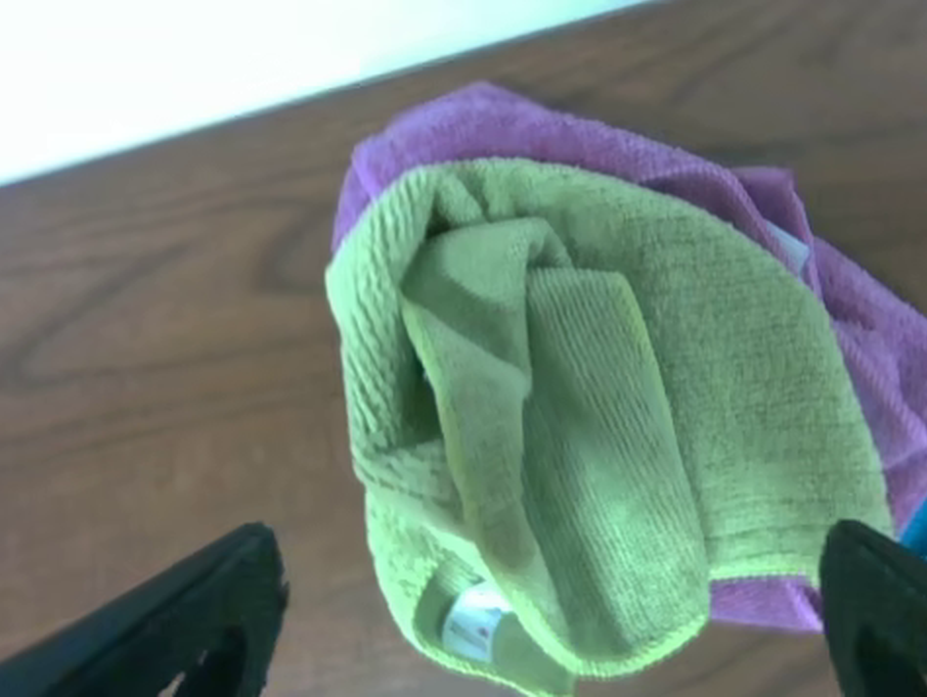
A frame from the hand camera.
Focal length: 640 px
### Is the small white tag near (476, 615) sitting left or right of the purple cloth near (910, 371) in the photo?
Left

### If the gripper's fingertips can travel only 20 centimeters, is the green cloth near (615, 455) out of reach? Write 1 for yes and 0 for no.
0

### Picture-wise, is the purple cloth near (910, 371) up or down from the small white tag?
Up

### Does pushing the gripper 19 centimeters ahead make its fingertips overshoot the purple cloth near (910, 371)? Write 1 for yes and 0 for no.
1

